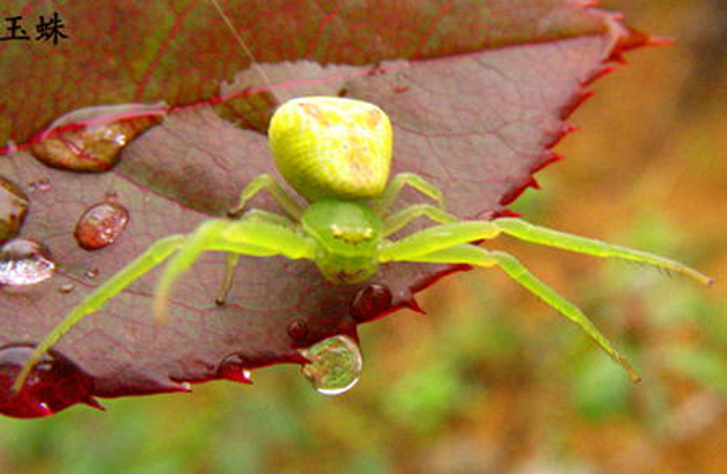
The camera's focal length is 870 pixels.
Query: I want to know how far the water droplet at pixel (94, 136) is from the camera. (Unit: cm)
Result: approximately 2.6 centimetres
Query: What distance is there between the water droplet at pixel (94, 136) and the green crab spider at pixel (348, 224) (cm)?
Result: approximately 0.8 centimetres
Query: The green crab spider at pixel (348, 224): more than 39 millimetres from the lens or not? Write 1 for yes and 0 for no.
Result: 0
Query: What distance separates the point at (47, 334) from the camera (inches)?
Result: approximately 0.9 inches
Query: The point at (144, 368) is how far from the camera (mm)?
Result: approximately 24 millimetres
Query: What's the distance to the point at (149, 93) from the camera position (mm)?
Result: approximately 27 millimetres
